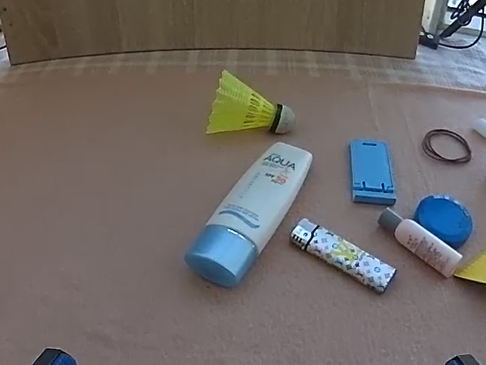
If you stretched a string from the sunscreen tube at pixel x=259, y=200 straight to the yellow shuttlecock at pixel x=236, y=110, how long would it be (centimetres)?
10.4
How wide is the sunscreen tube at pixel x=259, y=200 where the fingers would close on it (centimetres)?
4.3
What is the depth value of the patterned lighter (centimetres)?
31.9
